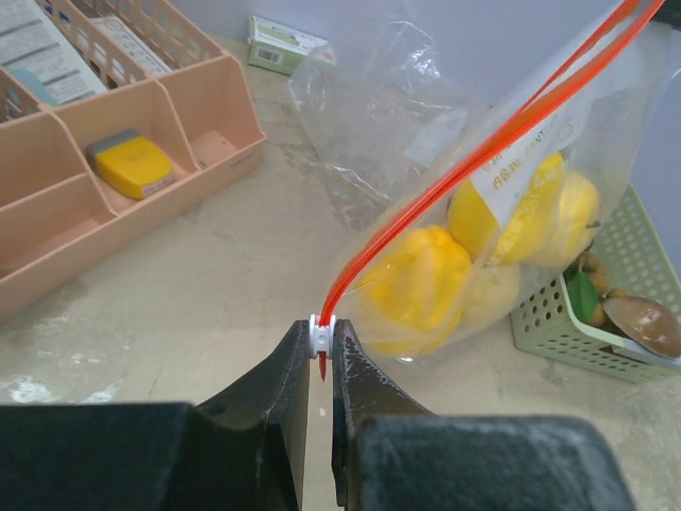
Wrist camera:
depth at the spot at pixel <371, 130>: 0.541 meters
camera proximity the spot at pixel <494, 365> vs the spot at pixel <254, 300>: The spot at pixel <254, 300>
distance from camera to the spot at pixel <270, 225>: 0.397 meters
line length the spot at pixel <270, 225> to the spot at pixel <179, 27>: 0.200 meters
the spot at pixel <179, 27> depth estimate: 0.378 meters
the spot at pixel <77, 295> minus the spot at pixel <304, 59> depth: -0.177 meters
